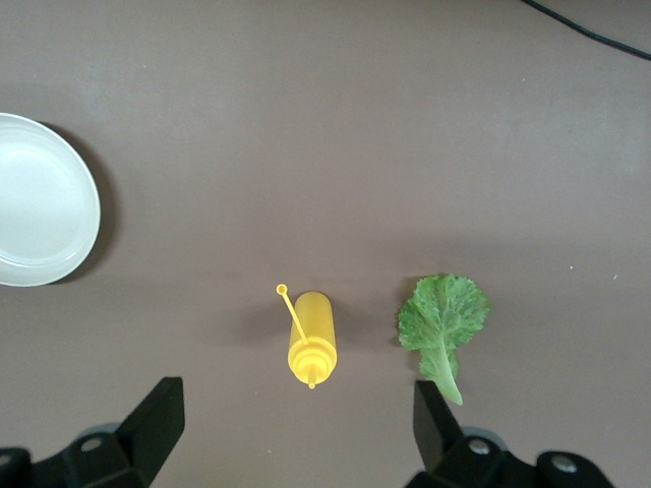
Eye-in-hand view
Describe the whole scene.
A yellow squeeze bottle and a green lettuce leaf lie on a plain greyish surface, with a white plate partly in view at the left edge. Two black gripper fingers reach in from the bottom, and a dark cable crosses the top right corner.
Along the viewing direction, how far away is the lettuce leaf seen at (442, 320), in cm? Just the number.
50.3
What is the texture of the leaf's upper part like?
Crinkled, with ruffled edges
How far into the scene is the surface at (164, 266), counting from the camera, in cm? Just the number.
49.3
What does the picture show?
It shows a few items, including a plate, a squeeze bottle and a lettuce leaf, on a plain surface in front of a black gripper.
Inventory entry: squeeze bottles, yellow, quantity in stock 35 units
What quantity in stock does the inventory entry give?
35 units
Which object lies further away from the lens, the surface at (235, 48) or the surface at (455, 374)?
surface at (455, 374)
